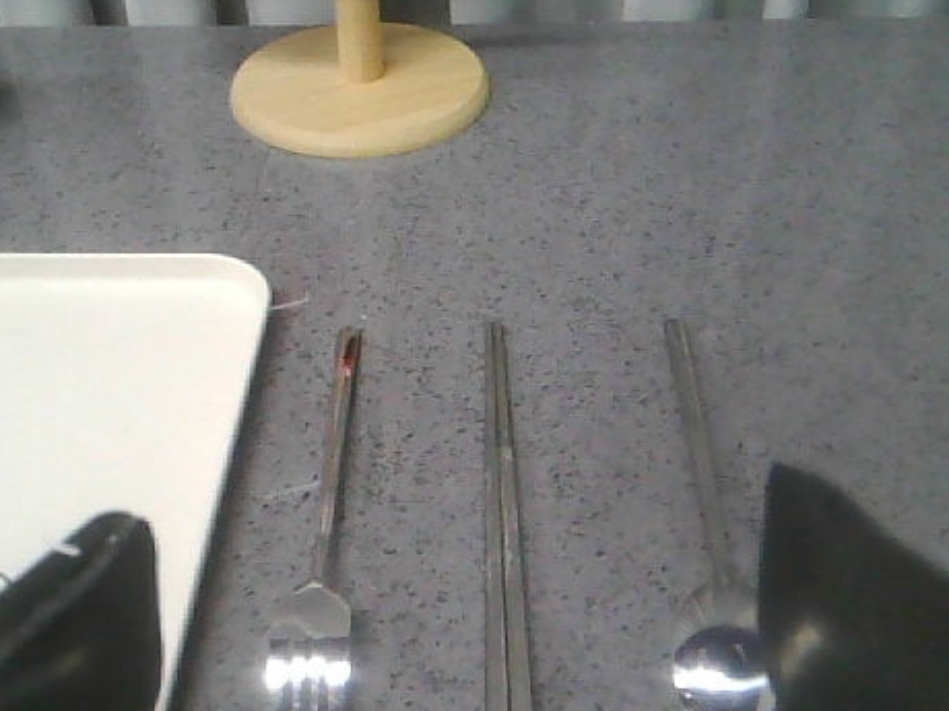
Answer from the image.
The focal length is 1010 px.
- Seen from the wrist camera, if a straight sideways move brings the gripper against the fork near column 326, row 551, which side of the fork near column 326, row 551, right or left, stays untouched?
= left
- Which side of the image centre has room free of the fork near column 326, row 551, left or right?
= right
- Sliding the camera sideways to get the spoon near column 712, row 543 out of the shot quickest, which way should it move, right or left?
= left
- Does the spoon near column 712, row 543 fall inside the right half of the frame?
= yes
